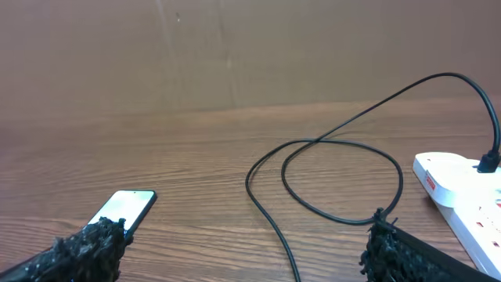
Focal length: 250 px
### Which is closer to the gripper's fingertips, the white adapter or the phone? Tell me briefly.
The answer is the white adapter.

